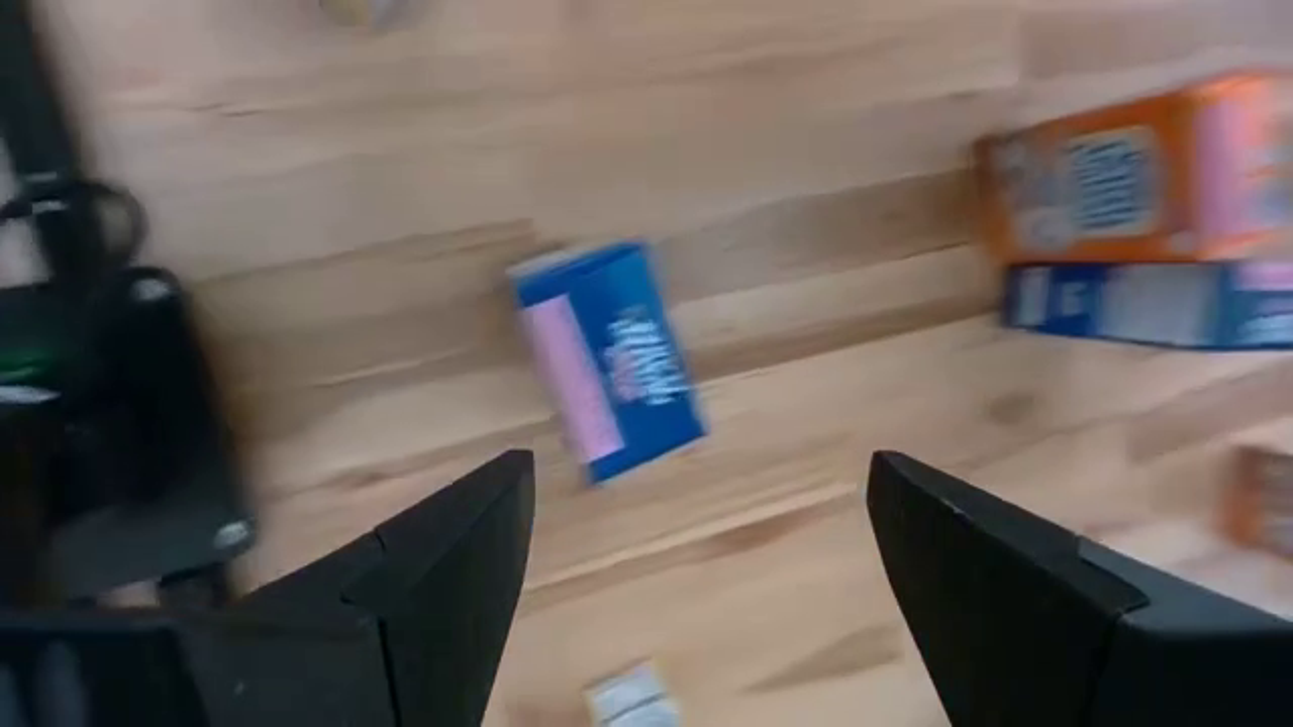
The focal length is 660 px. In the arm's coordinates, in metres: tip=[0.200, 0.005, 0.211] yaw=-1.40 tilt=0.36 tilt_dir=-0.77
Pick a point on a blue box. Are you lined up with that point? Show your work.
Blue box: pixel (603, 342)
Where the gripper would land: (585, 384)
Offset right in the image ≈ 0.006 m
Offset up in the image ≈ 0.014 m
Image right, in the arm's axes = (cos(yaw), sin(yaw)) = (cos(-1.40), sin(-1.40)) = (0.170, -0.985)
Image up, in the arm's axes = (-sin(yaw), cos(yaw)) = (0.985, 0.170)
Move = offset right × image right + offset up × image up = 0.006 × (0.170, -0.985) + 0.014 × (0.985, 0.170) = (0.015, -0.004) m
New position = tip + move = (0.200, 0.005) + (0.015, -0.004) = (0.215, 0.001) m
Distance to move = √(0.015² + (-0.004)²) = 0.016 m
Lined up (within 0.02 m)? 0.016 < 0.02, so yes
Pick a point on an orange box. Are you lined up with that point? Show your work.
Orange box: pixel (1134, 182)
Where the gripper would land: (585, 384)
Offset right in the image ≈ 0.260 m
Offset up in the image ≈ 0.078 m
Image right, in the arm's axes = (cos(yaw), sin(yaw)) = (cos(-1.40), sin(-1.40)) = (0.170, -0.985)
Image up, in the arm's axes = (-sin(yaw), cos(yaw)) = (0.985, 0.170)
Move = offset right × image right + offset up × image up = 0.260 × (0.170, -0.985) + 0.078 × (0.985, 0.170) = (0.121, -0.243) m
New position = tip + move = (0.200, 0.005) + (0.121, -0.243) = (0.321, -0.238) m
Distance to move = √(0.121² + (-0.243)²) = 0.271 m
Lined up (within 0.02 m)? 0.271 ≥ 0.02, so no
